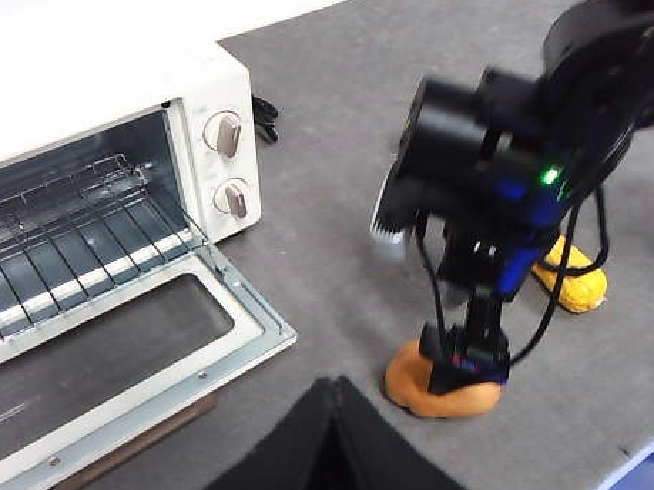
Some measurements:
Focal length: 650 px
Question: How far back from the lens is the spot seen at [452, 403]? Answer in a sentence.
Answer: From the lens, the spot seen at [452, 403] is about 20.4 inches away.

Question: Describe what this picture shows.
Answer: A black robotic arm reaches down to a rounded orange-brown object on a dark grey surface, beside a white toaster oven with its door open and a yellow object lying behind the arm.

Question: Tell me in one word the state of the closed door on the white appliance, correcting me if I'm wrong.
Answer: Open

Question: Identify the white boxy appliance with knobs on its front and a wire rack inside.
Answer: It is a toaster oven.

